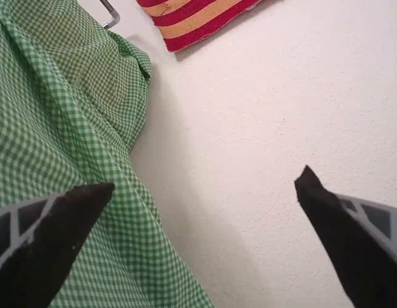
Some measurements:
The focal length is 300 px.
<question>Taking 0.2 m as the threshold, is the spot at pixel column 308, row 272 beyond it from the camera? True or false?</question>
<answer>True.</answer>
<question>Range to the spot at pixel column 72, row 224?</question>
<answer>About 0.092 m.</answer>
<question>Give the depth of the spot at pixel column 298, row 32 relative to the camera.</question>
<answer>About 0.514 m.</answer>
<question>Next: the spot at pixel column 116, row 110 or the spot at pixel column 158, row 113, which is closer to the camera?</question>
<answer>The spot at pixel column 116, row 110.</answer>
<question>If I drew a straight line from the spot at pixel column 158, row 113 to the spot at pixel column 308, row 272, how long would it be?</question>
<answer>About 0.352 m.</answer>
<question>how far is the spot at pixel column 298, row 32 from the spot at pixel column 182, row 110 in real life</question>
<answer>About 0.259 m.</answer>
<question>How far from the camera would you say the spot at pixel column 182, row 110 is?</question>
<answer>About 0.531 m.</answer>
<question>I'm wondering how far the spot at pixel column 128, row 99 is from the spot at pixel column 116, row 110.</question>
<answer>About 0.039 m.</answer>
